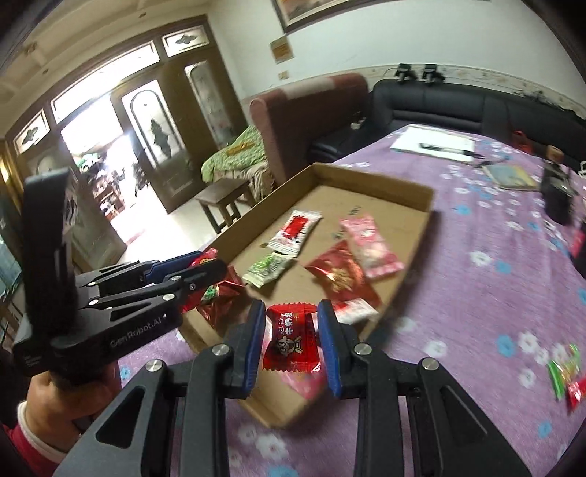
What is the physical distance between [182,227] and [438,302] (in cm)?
249.2

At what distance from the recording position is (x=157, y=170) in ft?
8.053

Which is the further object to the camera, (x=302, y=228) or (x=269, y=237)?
(x=269, y=237)

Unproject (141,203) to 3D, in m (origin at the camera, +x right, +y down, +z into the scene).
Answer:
(-2.832, -0.819, 3.495)

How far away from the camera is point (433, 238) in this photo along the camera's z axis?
0.227m

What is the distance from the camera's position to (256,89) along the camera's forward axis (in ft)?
7.975

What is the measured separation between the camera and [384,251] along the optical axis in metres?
0.213

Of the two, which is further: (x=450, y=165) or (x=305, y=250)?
(x=450, y=165)

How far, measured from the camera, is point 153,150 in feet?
7.590

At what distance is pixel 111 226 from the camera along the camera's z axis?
2209 mm

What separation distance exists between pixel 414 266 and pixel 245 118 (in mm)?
3468

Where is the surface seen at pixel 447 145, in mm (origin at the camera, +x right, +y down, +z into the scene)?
(356, -232, 386)

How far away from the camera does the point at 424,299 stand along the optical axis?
18.1cm

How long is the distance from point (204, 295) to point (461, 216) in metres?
0.326

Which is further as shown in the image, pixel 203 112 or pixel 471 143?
pixel 203 112

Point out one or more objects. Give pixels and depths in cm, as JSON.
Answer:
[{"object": "shorter red packet", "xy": [291, 343], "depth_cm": 10.8}]

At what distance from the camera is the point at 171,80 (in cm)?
202.0

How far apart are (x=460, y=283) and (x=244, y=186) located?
4.230ft
